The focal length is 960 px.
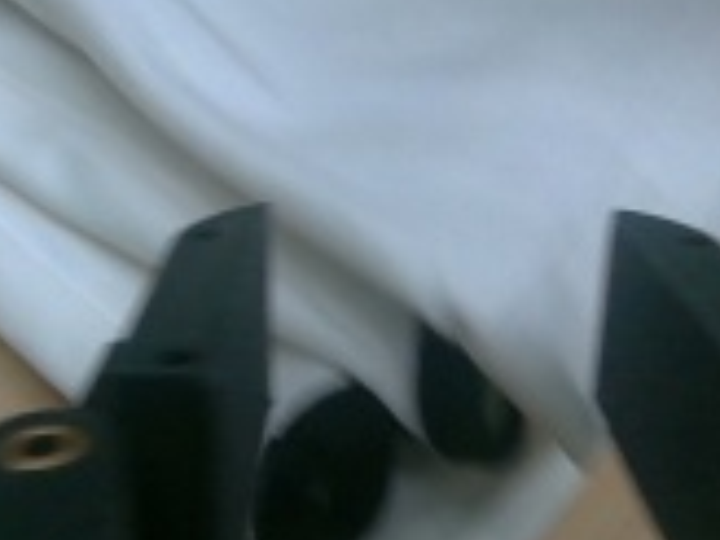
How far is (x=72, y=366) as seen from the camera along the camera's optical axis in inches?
5.30

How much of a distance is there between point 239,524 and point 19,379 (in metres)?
0.076

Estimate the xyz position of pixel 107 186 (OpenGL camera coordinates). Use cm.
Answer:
(-4.3, 1.4, -16.1)

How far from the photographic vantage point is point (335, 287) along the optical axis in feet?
0.441

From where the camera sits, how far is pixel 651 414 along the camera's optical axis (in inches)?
3.48

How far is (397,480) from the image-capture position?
0.452ft

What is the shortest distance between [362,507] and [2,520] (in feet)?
0.253

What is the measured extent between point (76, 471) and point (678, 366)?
5.0 cm

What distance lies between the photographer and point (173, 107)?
16.2cm

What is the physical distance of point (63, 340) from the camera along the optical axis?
14.1 cm

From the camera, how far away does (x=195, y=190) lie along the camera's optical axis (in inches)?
6.41

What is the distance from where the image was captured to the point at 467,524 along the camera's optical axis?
13.7cm

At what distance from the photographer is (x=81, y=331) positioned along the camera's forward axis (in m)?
0.140

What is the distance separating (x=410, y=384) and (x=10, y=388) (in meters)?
0.060

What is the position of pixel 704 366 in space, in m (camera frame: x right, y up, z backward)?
(0.028, -0.008, -0.078)

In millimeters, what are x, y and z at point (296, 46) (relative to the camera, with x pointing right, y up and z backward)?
(-13, 46, -195)
